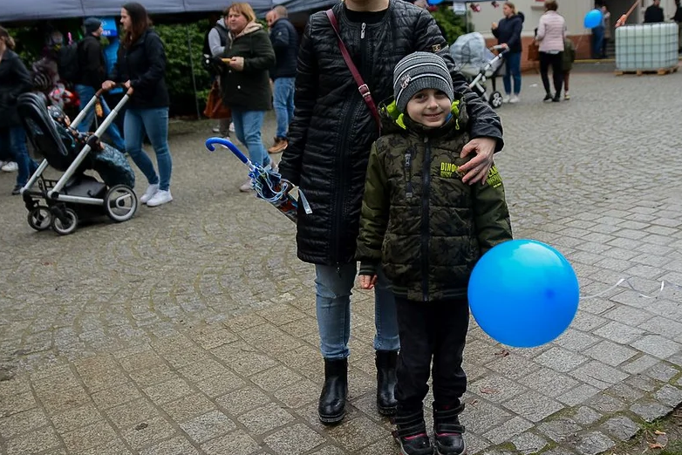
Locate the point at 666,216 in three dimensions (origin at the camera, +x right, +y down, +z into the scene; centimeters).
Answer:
(263, -9, 570)

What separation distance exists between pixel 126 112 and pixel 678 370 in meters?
5.94

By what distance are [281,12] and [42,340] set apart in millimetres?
7016

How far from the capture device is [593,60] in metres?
24.4

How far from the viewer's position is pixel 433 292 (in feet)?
8.43

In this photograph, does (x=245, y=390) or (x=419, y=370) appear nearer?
(x=419, y=370)

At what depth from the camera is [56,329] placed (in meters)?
4.50

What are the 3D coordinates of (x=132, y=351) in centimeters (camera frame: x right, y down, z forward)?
(-115, 69, 407)

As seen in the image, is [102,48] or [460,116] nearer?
[460,116]

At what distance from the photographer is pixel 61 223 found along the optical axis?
683cm

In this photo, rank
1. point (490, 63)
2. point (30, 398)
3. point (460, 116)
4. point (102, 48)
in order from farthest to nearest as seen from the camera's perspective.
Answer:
1. point (490, 63)
2. point (102, 48)
3. point (30, 398)
4. point (460, 116)

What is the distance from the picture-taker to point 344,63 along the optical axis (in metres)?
2.82

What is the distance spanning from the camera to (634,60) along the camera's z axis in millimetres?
18047

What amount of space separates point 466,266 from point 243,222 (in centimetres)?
439

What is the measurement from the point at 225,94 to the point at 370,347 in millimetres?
4358

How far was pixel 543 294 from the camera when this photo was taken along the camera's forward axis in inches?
92.8

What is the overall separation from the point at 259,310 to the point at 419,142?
2257 mm

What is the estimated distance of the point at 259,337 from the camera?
4098 mm

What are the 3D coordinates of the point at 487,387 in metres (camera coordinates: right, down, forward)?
(0.68, 0.74, 3.33)

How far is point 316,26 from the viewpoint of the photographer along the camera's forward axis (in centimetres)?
287

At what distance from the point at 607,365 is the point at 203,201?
5.24 metres

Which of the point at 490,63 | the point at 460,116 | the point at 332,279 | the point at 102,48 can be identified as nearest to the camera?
the point at 460,116

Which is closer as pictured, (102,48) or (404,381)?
(404,381)
